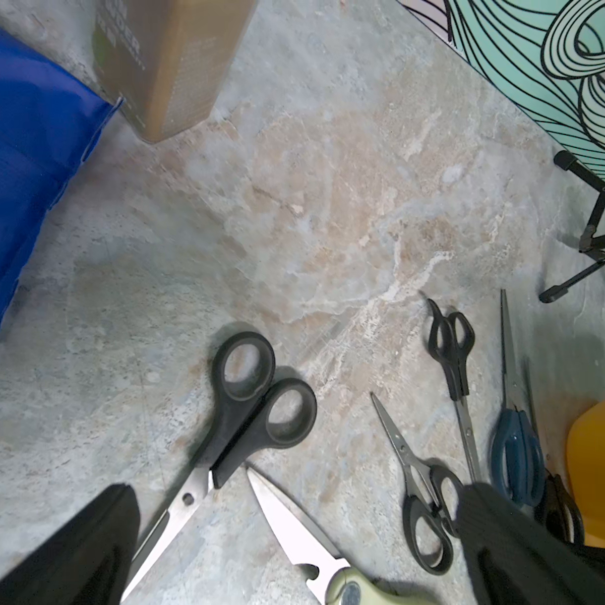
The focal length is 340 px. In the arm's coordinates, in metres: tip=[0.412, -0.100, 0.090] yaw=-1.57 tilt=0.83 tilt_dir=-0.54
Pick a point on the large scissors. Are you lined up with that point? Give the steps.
Large scissors: at (242, 429)
Where the gripper would land, going straight down: (219, 456)
Offset right in the image ≈ 0.012 m
Offset up in the image ≈ 0.011 m
Image right, in the arm's axes = (cos(yaw), sin(yaw)) = (cos(-1.57), sin(-1.57)) = (0.001, -1.000)
Image up, in the arm's axes = (-sin(yaw), cos(yaw)) = (1.000, 0.001)
Move = offset right · image right + offset up · image up = 0.012 · (0.001, -1.000) + 0.011 · (1.000, 0.001) = (0.011, -0.012) m
Goal = tip + move = (0.412, -0.100) + (0.011, -0.012) = (0.423, -0.112) m
Distance to move = √(0.011² + (-0.012)²) = 0.016 m
Lined up (within 0.02 m)? 0.016 < 0.02, so yes
